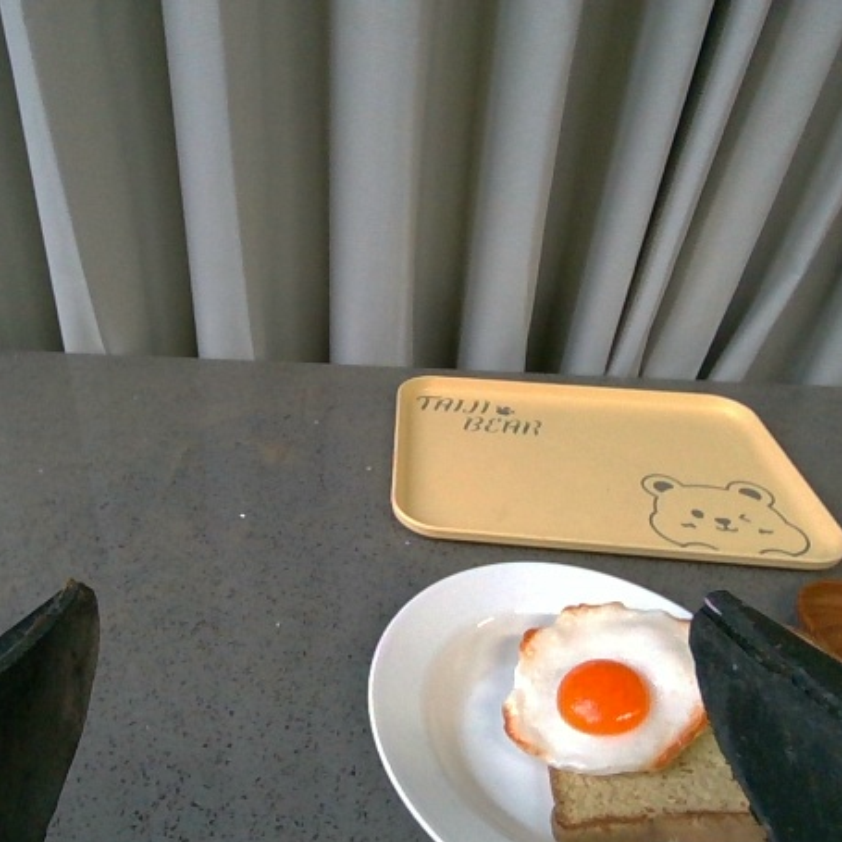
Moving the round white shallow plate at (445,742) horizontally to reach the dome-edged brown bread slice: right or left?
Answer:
right
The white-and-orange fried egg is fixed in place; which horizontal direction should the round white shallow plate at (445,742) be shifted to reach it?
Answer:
right
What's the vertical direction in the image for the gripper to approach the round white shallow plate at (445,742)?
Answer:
down
